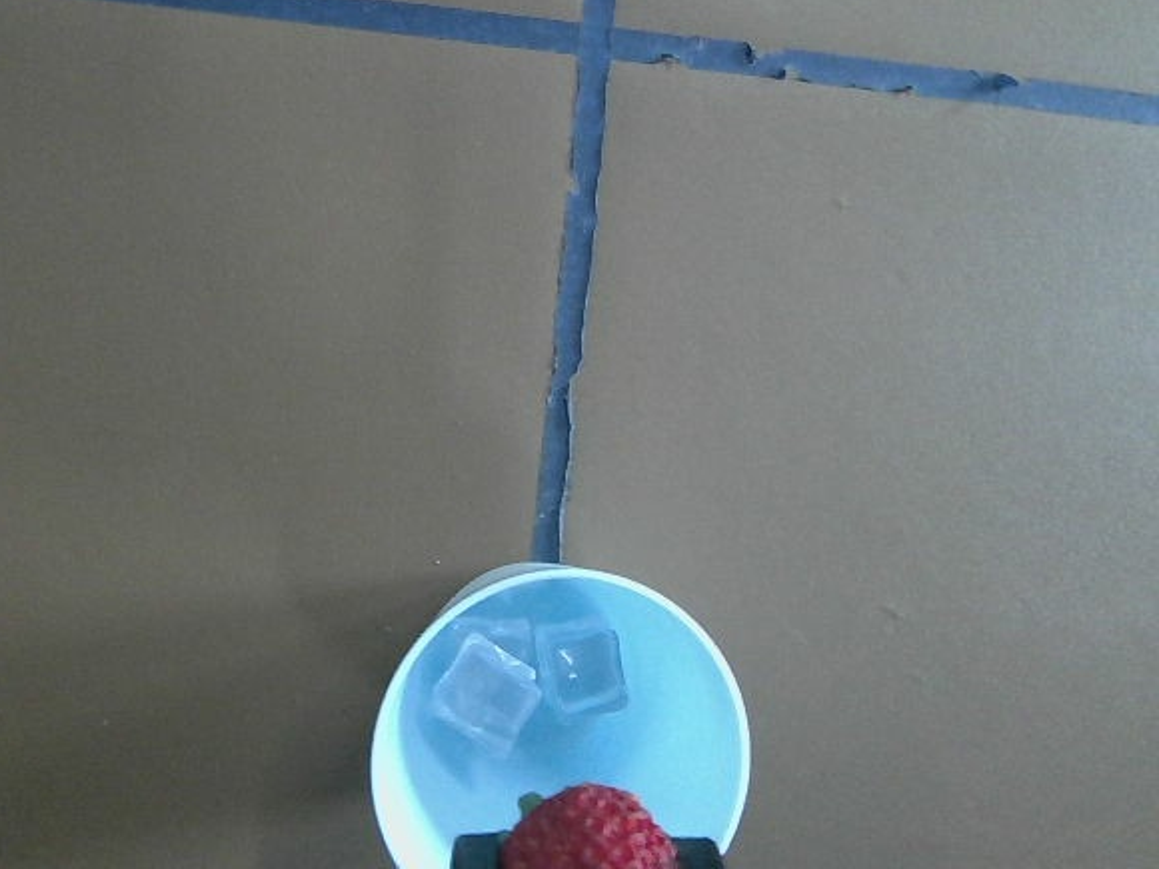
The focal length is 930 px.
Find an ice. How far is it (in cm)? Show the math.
Pixel: (486, 698)
Endpoints: (447, 669), (526, 720)
Apparent size = √((526 − 447)² + (720 − 669)²) = 94 px
True size ≈ 2.7 cm
Depth = focal length × true size ÷ apparent size = 930 × 2.7 ÷ 94 = 26.7 cm
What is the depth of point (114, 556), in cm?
26.3
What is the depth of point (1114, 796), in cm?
28.5
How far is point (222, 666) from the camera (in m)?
0.264
